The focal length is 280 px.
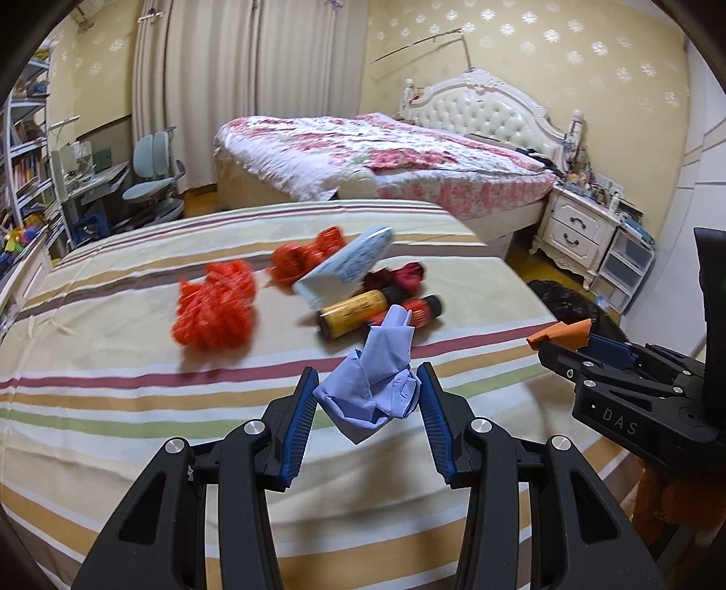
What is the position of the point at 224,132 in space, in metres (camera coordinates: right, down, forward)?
(-0.922, -1.120, 1.377)

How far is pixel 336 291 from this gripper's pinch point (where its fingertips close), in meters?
0.10

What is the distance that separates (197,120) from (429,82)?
7.568 feet

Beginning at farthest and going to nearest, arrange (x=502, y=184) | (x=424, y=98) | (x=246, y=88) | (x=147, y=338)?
(x=424, y=98), (x=246, y=88), (x=502, y=184), (x=147, y=338)

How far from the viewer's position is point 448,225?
39.7 cm

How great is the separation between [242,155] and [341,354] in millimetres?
1198

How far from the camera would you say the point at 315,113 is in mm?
2453

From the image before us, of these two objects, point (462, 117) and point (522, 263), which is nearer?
point (522, 263)

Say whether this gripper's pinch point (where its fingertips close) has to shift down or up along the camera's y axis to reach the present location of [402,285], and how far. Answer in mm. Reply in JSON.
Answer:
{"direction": "up", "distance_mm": 51}

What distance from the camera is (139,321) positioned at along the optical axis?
0.20 meters

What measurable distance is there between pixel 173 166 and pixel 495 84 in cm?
281.9

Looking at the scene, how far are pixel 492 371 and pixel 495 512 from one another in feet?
0.53

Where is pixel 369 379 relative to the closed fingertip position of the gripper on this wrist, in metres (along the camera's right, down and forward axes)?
(0.001, -0.005, -0.023)

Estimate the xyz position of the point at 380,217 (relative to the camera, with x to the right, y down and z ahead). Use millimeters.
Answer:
(19, -128, 390)

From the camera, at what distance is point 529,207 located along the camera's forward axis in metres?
1.37

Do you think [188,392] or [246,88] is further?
[246,88]

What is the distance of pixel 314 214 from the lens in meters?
0.38

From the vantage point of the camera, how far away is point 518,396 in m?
0.17

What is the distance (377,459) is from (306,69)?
3.22 m

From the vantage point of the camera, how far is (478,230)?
113.0cm

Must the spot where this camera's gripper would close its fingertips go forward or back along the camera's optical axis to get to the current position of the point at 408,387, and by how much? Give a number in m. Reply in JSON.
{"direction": "back", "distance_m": 0.022}

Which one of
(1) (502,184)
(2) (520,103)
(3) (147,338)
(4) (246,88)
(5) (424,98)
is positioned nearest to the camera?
(3) (147,338)

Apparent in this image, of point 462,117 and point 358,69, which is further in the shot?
point 358,69

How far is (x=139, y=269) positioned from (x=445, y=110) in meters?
2.78

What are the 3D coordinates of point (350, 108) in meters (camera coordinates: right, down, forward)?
(-0.196, -2.289, 2.642)

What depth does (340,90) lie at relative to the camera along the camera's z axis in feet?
7.96

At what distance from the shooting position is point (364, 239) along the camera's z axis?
0.23 m
